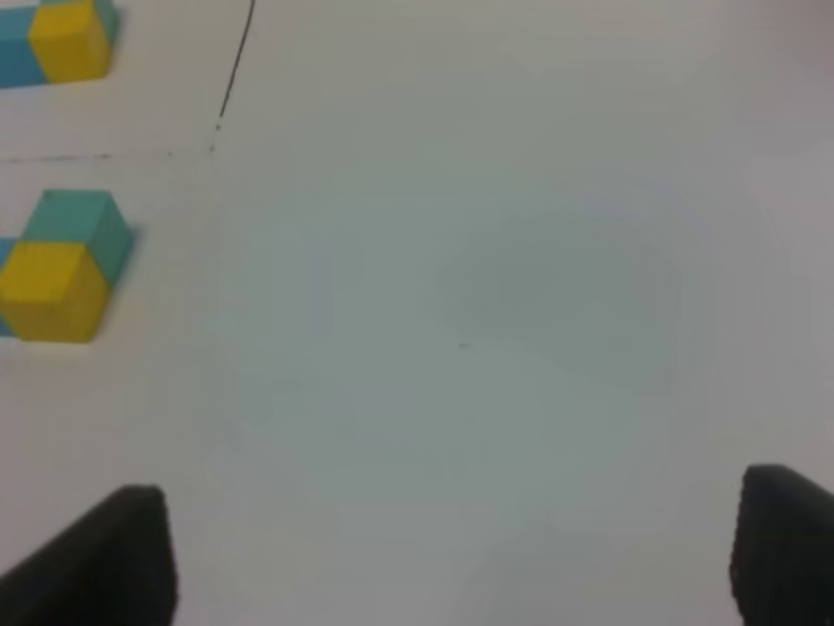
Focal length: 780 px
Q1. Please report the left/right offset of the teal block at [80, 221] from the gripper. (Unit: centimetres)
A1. Left 16.0cm

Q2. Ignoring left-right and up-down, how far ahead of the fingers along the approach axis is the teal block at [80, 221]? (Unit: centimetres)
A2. Approx. 26.2cm

